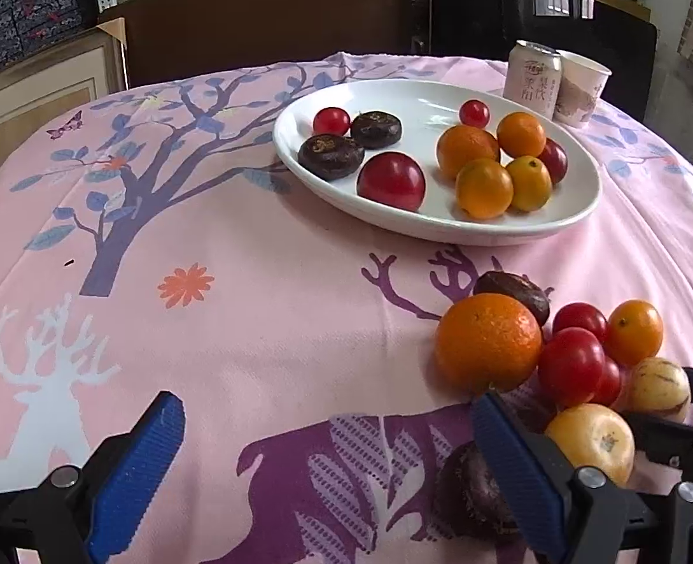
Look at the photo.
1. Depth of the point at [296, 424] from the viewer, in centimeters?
Close to 15.4 cm.
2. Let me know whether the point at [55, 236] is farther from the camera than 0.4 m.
nope
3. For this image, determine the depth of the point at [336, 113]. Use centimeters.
Depth: 29.5 cm.
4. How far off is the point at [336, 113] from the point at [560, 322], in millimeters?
Around 227 mm, point to point.
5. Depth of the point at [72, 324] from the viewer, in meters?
It's roughly 0.180 m from the lens.
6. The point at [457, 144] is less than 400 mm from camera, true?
yep
